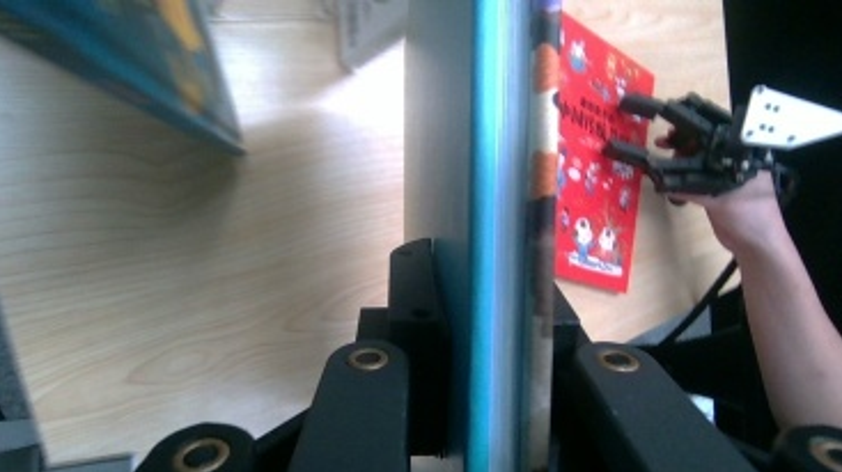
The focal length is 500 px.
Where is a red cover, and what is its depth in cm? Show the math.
Pixel: (597, 182)
Opposite edges: (591, 283), (608, 45)
Apparent size = sqrt((608 - 591)^2 + (283 - 45)^2) = 239 px
Actual size ≈ 24.3 cm
Distance from the camera = focal length * actual size / apparent size = 500 * 24.3 / 239 = 50.8 cm
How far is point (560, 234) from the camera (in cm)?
47.8
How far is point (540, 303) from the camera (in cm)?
6.5
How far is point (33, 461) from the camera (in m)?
0.274
